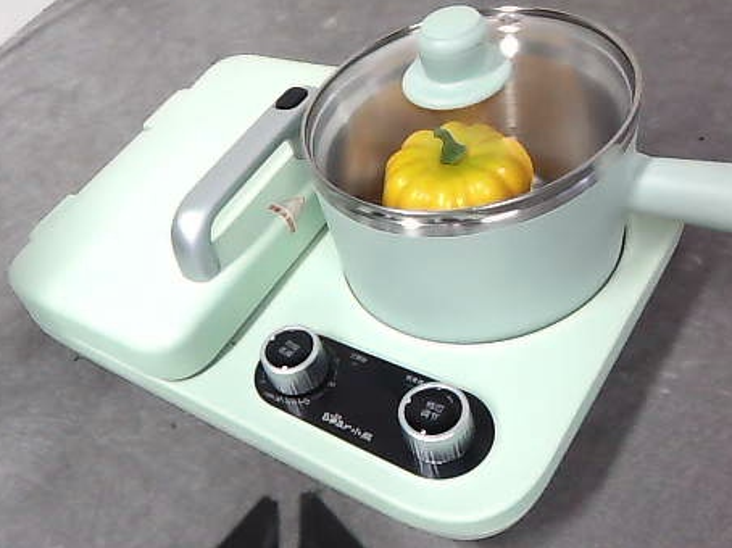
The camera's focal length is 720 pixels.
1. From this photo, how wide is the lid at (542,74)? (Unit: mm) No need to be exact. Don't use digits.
One hundred two millimetres
